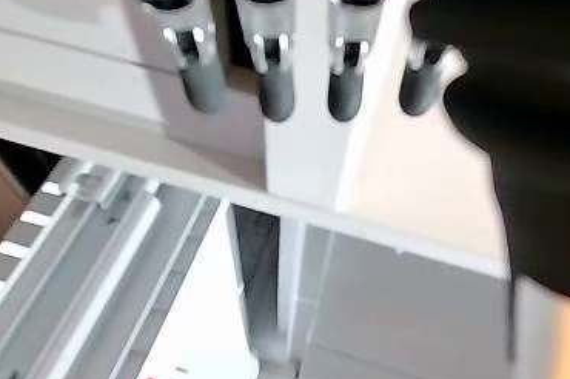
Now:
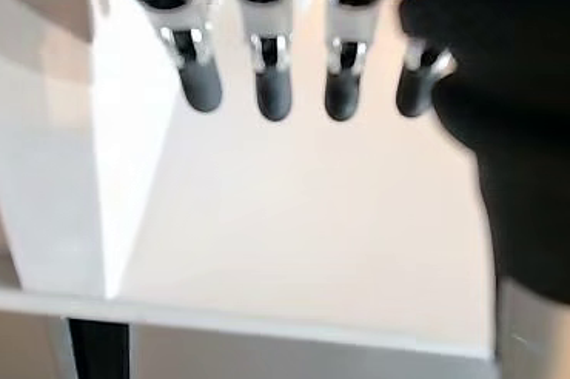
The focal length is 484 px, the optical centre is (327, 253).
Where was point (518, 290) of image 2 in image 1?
on the gripper
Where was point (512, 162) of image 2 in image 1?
on the gripper
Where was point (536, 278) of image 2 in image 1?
on the gripper
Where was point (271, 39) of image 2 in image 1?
on the gripper
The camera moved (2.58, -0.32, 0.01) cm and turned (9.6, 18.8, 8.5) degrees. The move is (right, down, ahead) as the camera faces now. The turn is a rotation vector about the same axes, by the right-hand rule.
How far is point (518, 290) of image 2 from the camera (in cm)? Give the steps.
In image 1: it moves with the camera, so can't triangulate
Estimated depth ≈ 7.6 cm
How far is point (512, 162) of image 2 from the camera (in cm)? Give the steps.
In image 1: it moves with the camera, so can't triangulate
Estimated depth ≈ 6.2 cm
